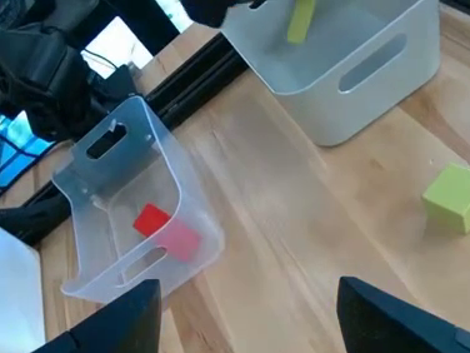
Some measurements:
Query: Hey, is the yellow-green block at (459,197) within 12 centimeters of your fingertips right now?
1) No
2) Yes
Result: 1) No
